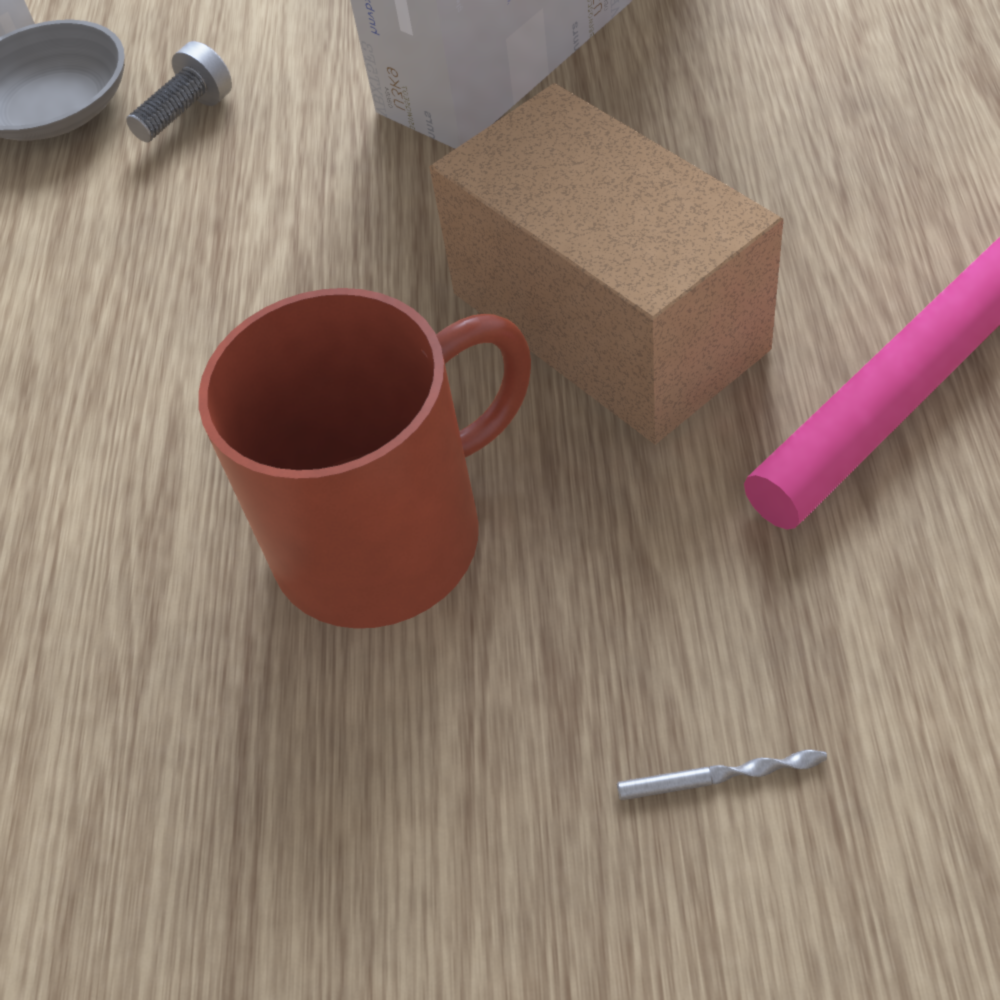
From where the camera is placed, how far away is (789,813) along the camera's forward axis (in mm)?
411

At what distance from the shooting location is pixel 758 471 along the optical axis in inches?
18.17

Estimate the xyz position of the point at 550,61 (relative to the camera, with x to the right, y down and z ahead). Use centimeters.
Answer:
(2.5, -21.6, 63.7)

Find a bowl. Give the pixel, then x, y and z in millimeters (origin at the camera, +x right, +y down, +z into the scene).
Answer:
(56, 77), at (-233, -222, 679)

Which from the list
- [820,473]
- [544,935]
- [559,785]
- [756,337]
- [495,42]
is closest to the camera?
[544,935]

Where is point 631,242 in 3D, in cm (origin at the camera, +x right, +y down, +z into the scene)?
(4.7, -9.3, 46.6)

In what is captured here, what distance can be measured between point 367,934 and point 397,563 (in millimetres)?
120

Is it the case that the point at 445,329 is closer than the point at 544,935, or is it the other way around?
the point at 544,935

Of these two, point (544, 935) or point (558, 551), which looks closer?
point (544, 935)

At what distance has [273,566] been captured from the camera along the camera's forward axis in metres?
0.460

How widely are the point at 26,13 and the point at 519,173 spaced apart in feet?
1.200

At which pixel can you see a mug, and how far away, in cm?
[340, 410], 48.6 cm

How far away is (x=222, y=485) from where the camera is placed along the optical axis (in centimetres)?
51.3

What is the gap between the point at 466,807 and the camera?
424 mm

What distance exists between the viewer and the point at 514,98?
2.060 ft

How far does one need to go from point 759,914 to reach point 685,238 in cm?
23.2

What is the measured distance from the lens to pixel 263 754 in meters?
0.443

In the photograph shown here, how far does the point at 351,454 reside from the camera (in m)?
0.508

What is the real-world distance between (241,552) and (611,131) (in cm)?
21.7
